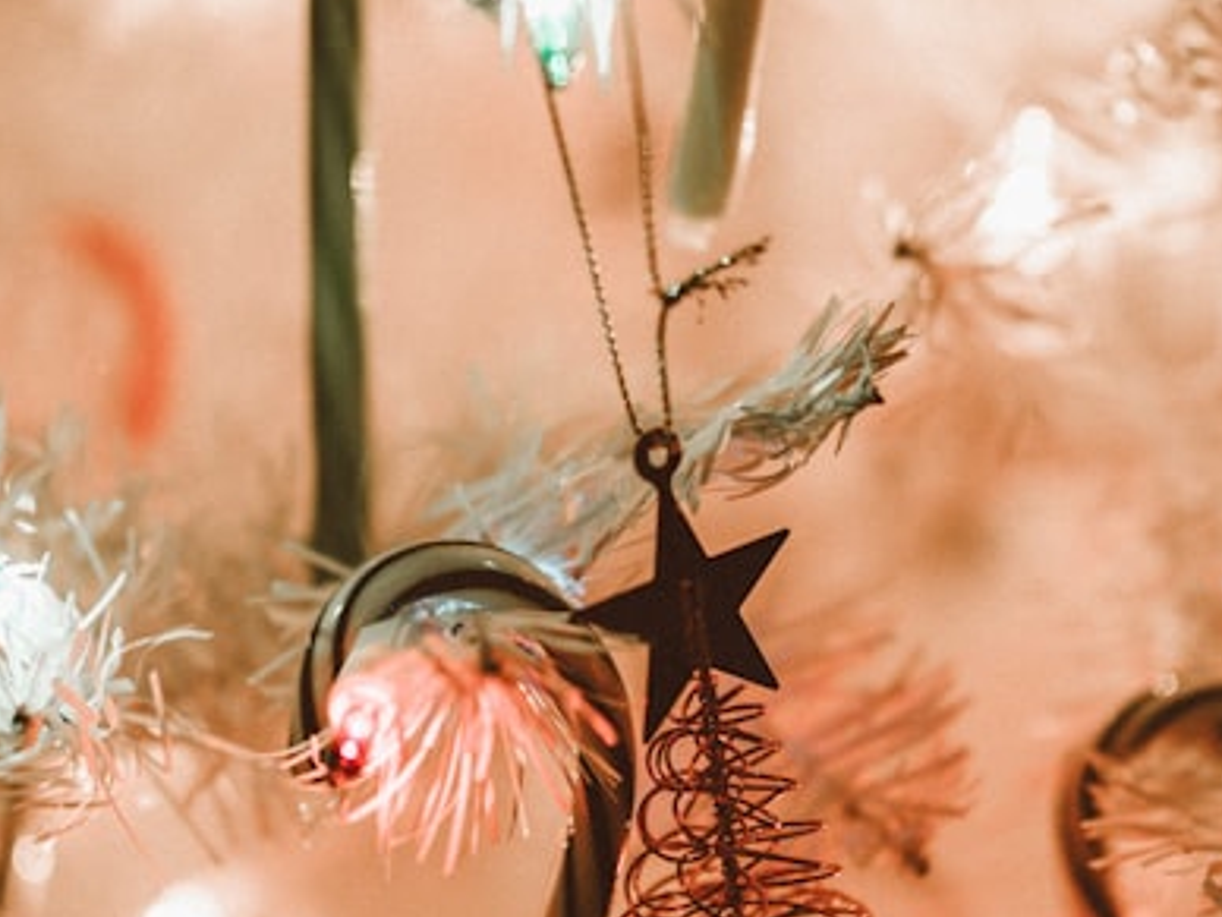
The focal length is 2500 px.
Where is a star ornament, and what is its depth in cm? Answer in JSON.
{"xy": [688, 597], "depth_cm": 26.9}
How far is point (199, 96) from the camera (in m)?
0.350
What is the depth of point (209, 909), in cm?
36.1
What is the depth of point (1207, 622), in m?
0.363
